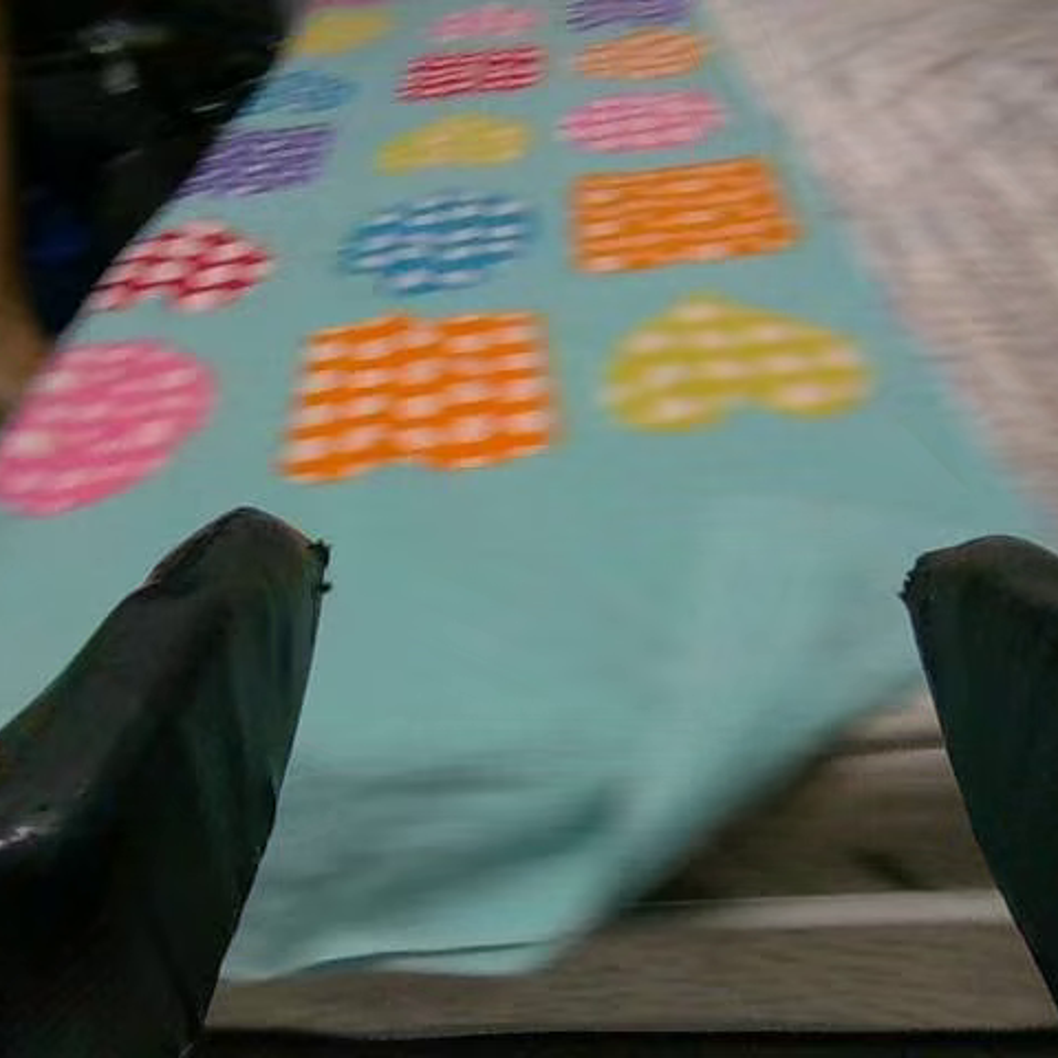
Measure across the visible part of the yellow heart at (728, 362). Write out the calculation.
Real span: about 12.6 cm
Edge pixels: (611, 362), (862, 362)
Apparent span = 862 - 611 = 251 px
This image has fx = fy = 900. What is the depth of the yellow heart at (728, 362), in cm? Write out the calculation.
Distance = focal length * real span / apparent span = 900 * 12.6 / 251 = 45.2 cm
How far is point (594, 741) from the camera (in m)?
0.299
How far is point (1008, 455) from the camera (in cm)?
39.9
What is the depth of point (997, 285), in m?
0.501
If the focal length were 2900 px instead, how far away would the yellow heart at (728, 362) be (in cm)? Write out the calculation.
Distance = focal length * real span / apparent span = 2900 * 12.6 / 251 = 145.6 cm
